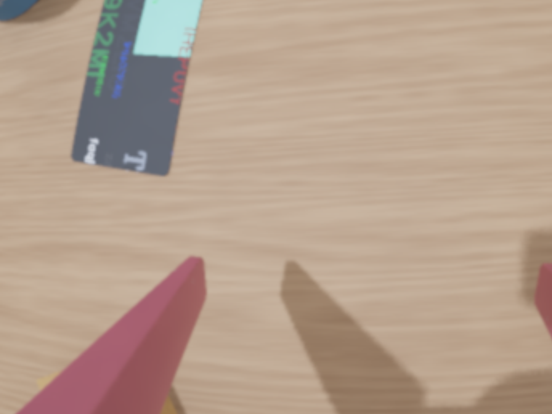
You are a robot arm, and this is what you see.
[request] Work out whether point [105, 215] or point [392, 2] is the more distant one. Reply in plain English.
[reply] Point [105, 215], by depth.
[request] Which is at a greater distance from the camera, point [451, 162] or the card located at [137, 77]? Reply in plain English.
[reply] That's the card located at [137, 77].
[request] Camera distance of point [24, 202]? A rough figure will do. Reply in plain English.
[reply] Its depth is about 24 centimetres.
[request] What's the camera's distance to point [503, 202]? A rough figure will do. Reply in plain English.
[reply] 18 centimetres.
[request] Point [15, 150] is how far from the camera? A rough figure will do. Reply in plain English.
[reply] That's 25 centimetres.
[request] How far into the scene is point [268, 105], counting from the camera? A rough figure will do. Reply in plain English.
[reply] It's about 21 centimetres away.
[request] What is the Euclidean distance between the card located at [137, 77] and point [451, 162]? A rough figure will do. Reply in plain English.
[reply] It comes to 14 centimetres.
